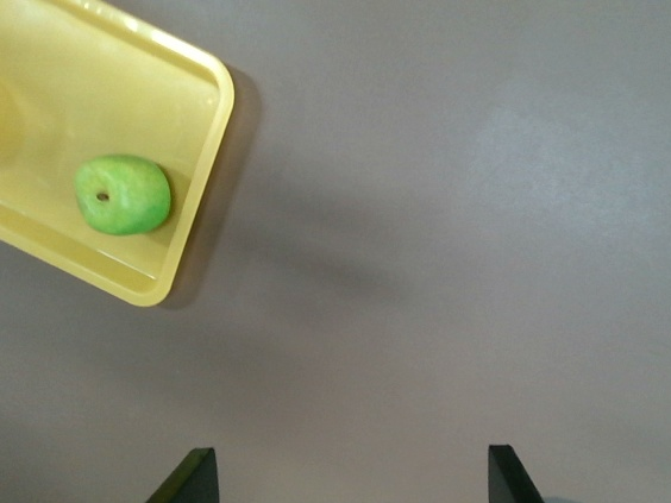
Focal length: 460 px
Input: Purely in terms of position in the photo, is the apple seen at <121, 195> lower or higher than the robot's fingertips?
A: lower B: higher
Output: B
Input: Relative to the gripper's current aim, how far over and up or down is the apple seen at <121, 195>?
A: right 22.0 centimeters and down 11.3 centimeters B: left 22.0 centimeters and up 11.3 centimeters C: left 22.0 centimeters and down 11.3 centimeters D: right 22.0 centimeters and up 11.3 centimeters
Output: B
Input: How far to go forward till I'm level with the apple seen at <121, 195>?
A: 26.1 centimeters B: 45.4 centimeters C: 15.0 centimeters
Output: A
